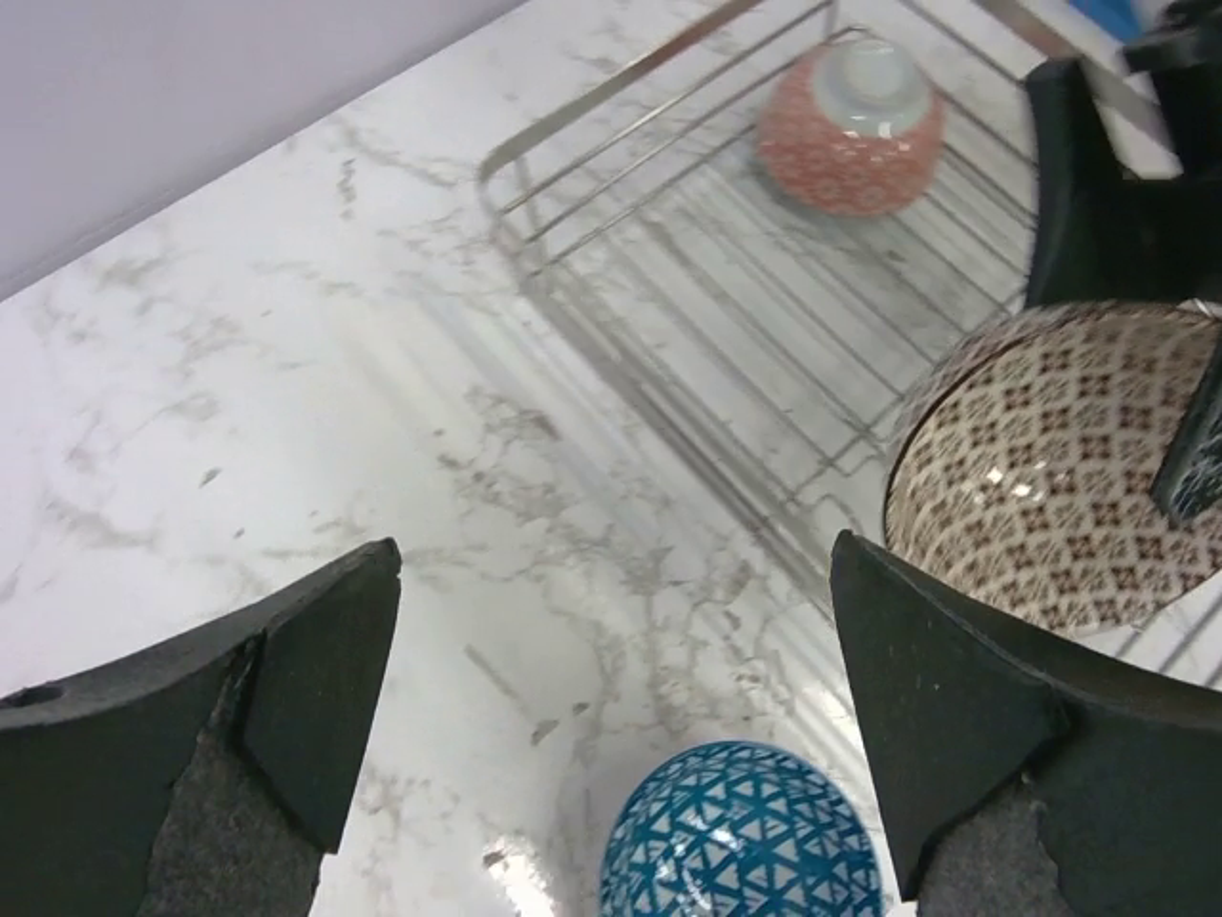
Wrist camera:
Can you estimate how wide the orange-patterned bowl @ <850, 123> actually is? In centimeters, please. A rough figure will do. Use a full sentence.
The breadth of the orange-patterned bowl @ <850, 123> is about 10 centimeters.
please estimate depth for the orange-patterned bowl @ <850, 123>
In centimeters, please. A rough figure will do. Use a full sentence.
The orange-patterned bowl @ <850, 123> is at a depth of 42 centimeters.
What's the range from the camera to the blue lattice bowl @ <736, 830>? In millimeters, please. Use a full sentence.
The z-distance from the camera to the blue lattice bowl @ <736, 830> is 300 millimeters.
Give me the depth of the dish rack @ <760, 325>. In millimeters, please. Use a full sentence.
The range from the camera to the dish rack @ <760, 325> is 459 millimeters.
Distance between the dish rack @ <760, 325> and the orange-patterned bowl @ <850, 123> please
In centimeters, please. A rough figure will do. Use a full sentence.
Measured in 3D, the distance from the dish rack @ <760, 325> to the orange-patterned bowl @ <850, 123> is 12 centimeters.
